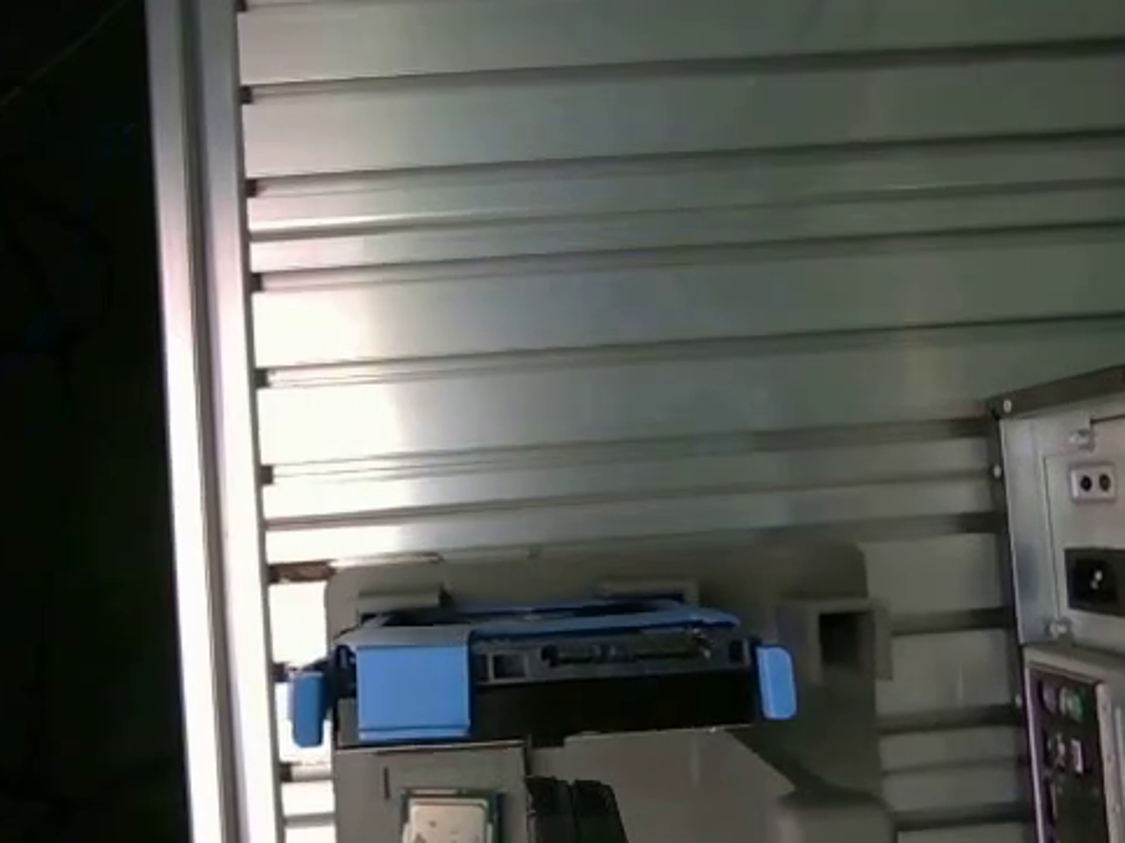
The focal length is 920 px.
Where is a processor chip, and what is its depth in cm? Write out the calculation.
Location: (448, 837)
Edges: (401, 839), (494, 839)
Span in pixels = 494 - 401 = 93 px
Actual span: about 3.5 cm
Depth = focal length * actual span / span in pixels = 920 * 3.5 / 93 = 34.6 cm
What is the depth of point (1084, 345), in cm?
38.5
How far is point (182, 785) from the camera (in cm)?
116.7
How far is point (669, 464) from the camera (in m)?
0.378
